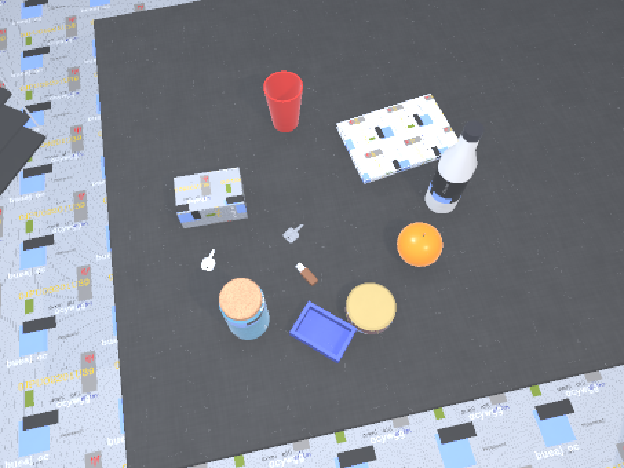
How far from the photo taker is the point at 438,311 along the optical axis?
3.071 feet

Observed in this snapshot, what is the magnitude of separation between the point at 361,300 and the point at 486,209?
0.316 m

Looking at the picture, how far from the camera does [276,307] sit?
3.076ft

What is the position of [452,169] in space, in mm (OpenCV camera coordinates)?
(233, -107, 887)

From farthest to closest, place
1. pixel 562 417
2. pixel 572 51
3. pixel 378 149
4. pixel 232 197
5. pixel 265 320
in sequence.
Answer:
pixel 562 417
pixel 572 51
pixel 378 149
pixel 232 197
pixel 265 320

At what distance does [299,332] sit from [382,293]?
0.157 metres

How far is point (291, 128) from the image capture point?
3.567ft

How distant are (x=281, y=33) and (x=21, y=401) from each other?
1464 millimetres

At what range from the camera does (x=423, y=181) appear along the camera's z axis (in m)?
1.046

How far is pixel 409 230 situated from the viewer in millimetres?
929

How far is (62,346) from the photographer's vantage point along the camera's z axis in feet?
5.958

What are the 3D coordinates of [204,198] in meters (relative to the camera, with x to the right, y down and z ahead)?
(-0.196, -0.064, 0.958)

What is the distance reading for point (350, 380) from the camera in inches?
34.88

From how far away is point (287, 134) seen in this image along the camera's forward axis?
1.093m

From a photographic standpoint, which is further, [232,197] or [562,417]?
[562,417]

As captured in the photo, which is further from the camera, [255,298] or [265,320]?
[265,320]

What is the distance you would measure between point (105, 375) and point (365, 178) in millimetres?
1246
